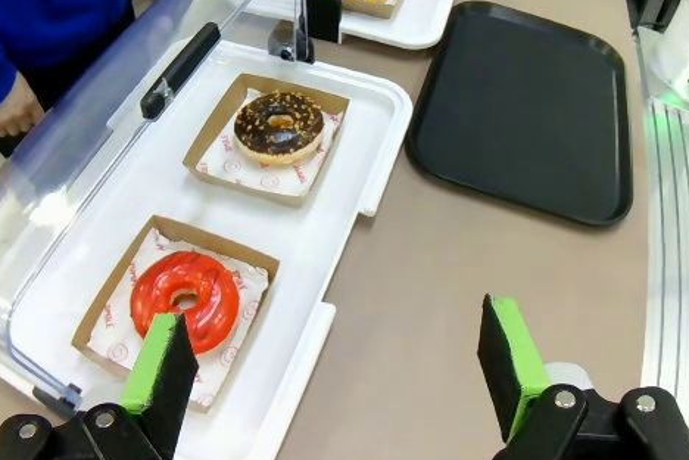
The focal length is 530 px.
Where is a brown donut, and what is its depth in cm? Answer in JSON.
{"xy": [280, 126], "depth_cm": 55.0}
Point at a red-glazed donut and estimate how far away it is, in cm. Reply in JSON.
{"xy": [184, 273], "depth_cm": 43.3}
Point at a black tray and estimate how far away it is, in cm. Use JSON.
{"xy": [521, 108], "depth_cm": 60.6}
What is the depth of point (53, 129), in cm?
36.5
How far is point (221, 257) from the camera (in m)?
0.469
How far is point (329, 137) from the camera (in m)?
0.566
